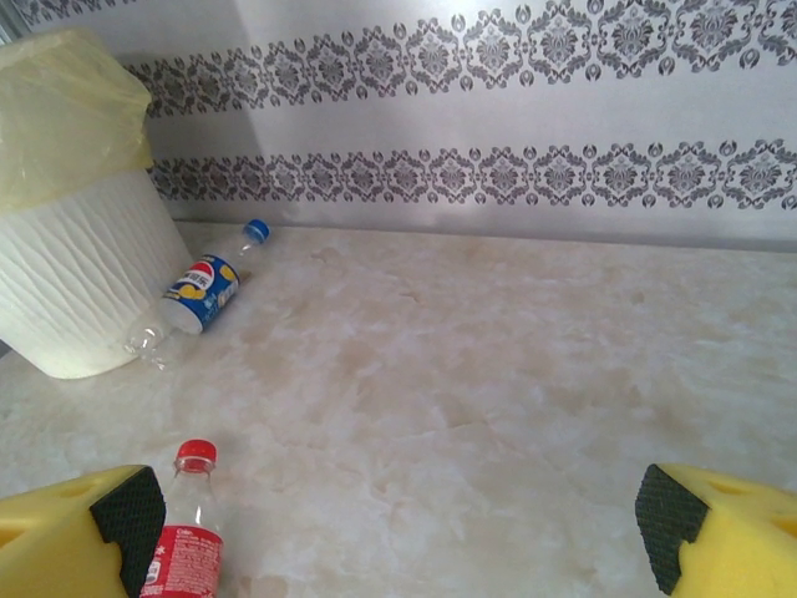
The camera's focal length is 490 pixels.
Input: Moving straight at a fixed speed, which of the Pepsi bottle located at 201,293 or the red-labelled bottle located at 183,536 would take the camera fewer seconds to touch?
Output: the red-labelled bottle
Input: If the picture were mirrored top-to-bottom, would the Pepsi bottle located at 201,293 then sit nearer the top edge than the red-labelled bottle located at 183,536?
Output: no
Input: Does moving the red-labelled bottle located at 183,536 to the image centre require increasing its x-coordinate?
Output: yes
